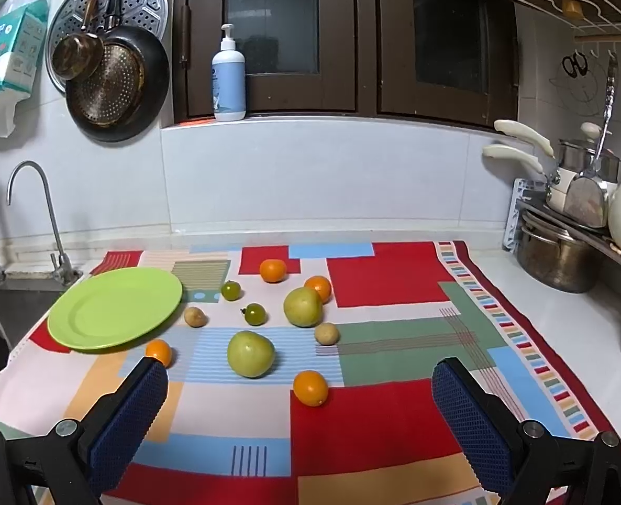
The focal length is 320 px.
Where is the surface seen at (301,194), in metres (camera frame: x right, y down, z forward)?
(-0.017, -0.108, 0.593)

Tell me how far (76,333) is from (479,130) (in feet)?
2.77

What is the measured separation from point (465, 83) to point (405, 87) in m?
0.15

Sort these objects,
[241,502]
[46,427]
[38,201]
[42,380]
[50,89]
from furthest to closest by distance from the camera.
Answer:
[38,201], [50,89], [42,380], [46,427], [241,502]

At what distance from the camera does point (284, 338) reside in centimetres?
38.3

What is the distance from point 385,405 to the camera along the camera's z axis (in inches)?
11.26

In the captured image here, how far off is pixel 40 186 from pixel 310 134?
608mm

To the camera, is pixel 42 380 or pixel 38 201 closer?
pixel 42 380

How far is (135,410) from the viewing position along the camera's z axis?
78 millimetres

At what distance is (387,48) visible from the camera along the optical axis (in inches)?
21.40

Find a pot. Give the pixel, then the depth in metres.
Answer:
(557, 254), 0.472 metres

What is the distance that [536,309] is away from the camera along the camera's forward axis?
0.43 m

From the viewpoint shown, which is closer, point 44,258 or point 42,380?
point 42,380

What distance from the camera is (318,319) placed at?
41.8 cm

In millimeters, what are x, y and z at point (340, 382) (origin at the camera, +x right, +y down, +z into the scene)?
(32, 134, 316)

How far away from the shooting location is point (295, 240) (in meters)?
0.61

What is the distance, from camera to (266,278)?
19.67 inches

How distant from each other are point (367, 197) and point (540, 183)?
1.342 feet

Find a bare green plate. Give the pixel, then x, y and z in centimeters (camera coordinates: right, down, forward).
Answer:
[114,307], at (-29.3, 8.1, 41.5)
